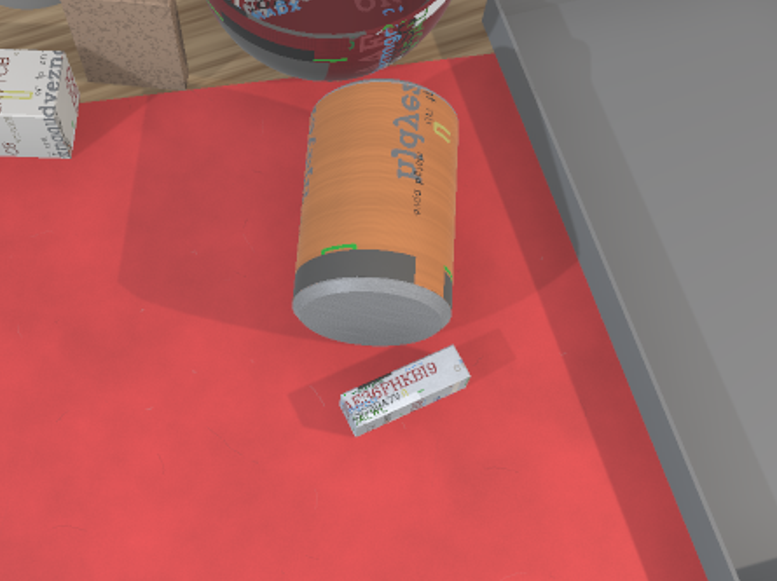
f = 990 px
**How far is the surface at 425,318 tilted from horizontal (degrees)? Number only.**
90

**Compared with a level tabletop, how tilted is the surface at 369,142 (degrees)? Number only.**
12

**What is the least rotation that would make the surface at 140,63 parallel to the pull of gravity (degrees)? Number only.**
0

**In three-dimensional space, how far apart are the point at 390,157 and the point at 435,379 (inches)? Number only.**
4.2

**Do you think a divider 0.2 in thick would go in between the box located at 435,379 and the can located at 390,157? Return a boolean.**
True

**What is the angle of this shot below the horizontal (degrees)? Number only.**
66

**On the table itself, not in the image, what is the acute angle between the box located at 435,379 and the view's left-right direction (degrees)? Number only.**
27

